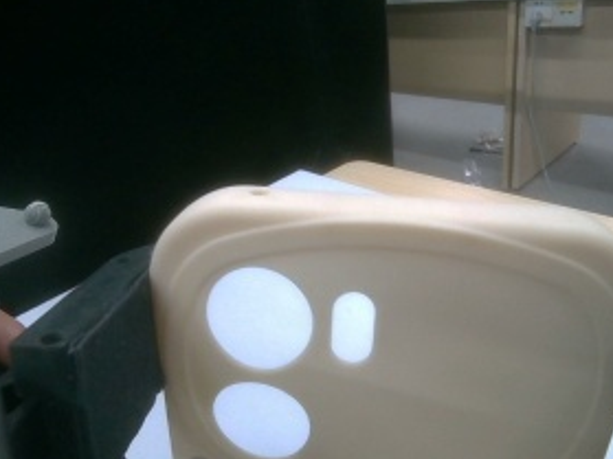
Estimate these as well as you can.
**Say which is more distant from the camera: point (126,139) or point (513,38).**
Looking at point (126,139) and point (513,38), the one further back is point (513,38).

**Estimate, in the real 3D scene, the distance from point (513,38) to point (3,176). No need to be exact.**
The Euclidean distance from point (513,38) to point (3,176) measures 1.5 m.

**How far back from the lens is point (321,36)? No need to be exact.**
Relative to the camera, point (321,36) sits at a depth of 1.5 m.

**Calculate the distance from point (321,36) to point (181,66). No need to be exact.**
The direct distance between point (321,36) and point (181,66) works out to 0.5 m.

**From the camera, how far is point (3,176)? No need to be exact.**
The depth at point (3,176) is 0.9 m.

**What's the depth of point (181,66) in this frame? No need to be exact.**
The camera sees point (181,66) at a depth of 1.2 m.

